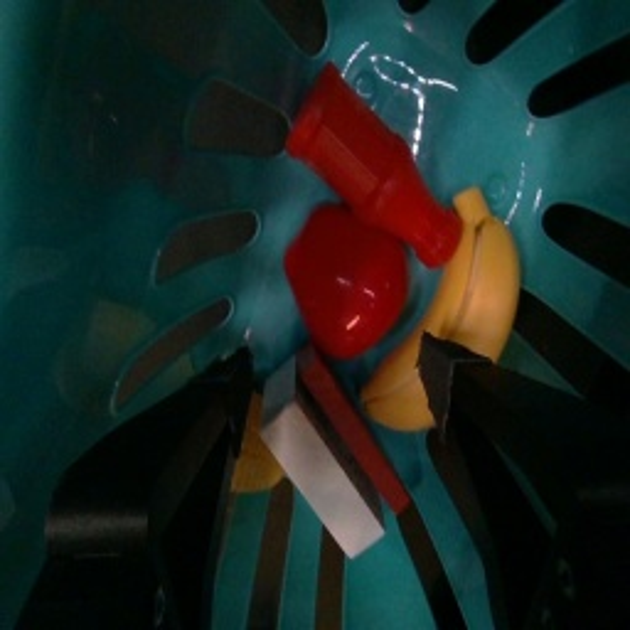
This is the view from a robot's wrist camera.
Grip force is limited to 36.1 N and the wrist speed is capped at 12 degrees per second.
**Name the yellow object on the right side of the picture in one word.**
Banana

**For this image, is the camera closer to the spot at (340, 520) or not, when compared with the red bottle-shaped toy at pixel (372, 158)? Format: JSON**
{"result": false}

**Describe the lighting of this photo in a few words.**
Dim, with a few bright reflections.

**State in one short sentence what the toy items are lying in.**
The toy items are lying in a teal plastic basket with slots.

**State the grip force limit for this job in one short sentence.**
The grip force limit is 36.1 N.

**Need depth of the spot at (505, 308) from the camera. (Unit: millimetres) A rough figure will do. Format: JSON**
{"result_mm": 162}

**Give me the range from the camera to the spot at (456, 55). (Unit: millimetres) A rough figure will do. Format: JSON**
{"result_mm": 154}

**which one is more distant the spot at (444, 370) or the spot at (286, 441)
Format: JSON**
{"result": "spot at (286, 441)"}

